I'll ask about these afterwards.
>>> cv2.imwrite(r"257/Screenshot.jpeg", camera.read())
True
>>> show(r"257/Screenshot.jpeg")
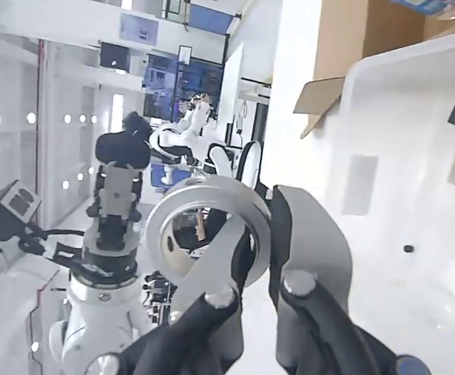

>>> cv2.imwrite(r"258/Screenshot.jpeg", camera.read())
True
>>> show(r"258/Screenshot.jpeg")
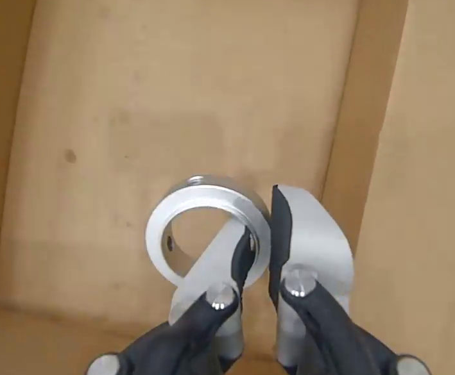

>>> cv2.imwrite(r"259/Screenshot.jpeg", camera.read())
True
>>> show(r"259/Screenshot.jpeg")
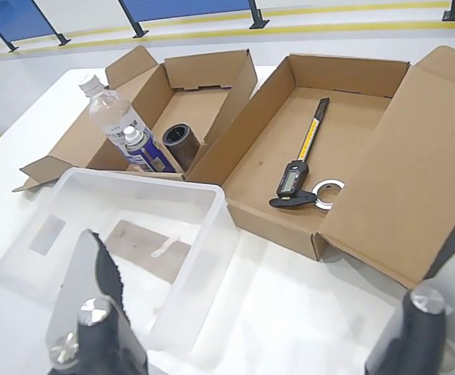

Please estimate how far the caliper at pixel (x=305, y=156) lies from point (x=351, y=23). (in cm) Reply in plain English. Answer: About 217.9 cm.
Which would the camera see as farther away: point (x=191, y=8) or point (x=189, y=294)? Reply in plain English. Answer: My answer is point (x=191, y=8).
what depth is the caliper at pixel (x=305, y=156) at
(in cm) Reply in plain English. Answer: Estimated at 47.0 cm.
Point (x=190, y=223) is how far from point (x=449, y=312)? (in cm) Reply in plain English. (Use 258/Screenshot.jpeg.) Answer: Straight line: 15.4 cm.
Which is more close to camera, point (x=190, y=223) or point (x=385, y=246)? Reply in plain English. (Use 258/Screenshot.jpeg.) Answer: That's point (x=385, y=246).
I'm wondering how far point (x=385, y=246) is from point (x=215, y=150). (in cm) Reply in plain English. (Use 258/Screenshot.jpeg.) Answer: Close to 11.6 cm.
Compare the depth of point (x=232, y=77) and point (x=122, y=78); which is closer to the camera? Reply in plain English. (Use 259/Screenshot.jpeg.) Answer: Looks like point (x=232, y=77).
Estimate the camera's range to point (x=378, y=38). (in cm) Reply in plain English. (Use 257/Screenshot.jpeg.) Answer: Maybe 31.1 cm.
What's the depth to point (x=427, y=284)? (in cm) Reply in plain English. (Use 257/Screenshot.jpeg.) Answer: Estimated at 26.7 cm.
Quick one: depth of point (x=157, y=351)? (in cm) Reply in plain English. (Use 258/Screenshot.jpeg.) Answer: Roughly 6.9 cm.
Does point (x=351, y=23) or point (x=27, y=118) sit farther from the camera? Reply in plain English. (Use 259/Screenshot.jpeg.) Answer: point (x=351, y=23)
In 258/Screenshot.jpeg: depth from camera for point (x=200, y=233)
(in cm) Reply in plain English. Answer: Estimated at 20.0 cm.
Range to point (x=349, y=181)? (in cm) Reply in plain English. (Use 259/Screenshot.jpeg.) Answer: About 34.5 cm from the camera.
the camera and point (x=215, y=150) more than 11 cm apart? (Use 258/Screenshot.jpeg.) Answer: yes
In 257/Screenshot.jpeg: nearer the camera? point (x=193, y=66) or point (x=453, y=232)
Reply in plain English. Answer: Looks like point (x=453, y=232).
